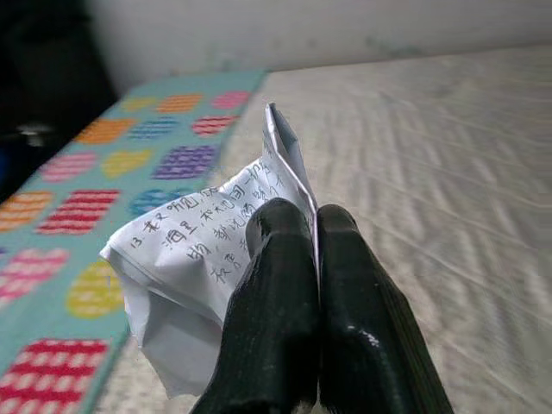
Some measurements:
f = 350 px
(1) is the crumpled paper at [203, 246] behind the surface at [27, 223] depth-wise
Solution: Nope
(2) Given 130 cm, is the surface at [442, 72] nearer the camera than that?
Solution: Yep
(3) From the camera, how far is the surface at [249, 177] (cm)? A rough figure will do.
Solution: Approximately 13 cm
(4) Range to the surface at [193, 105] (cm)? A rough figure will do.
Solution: Approximately 108 cm
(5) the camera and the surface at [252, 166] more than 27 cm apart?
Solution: Nope
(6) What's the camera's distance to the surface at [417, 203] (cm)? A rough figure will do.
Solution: Approximately 58 cm
